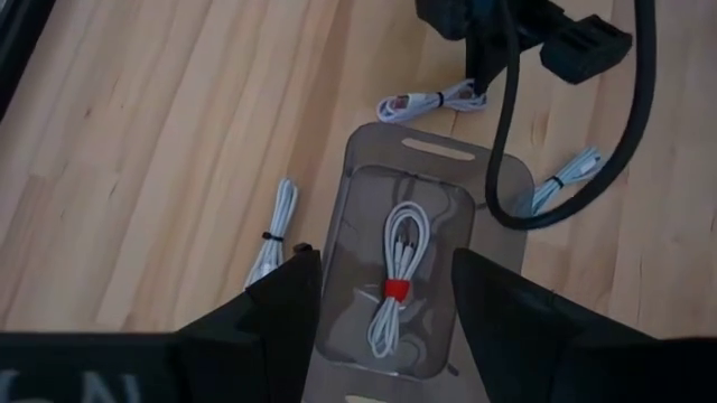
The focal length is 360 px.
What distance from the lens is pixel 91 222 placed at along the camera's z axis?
1.020 feet

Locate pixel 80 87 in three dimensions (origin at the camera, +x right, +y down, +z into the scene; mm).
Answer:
(-257, -107, 328)

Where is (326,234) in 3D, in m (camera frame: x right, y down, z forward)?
(-0.031, 0.027, 0.329)

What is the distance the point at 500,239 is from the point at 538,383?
0.970 ft

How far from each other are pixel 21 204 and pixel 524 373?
0.402 metres

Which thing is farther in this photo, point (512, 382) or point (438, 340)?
point (438, 340)

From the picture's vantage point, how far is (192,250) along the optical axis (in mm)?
316

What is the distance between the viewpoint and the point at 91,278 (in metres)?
0.304

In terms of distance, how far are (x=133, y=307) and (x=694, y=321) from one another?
1.721ft

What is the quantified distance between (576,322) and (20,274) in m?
0.400

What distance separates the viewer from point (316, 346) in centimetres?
31.3

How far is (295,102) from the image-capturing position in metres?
0.346

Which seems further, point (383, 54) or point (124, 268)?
point (383, 54)

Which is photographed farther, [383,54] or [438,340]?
[383,54]

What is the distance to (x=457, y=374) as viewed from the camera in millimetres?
323

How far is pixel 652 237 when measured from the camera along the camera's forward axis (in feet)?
1.194

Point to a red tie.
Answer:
(392, 284)

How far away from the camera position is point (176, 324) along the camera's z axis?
0.305 meters
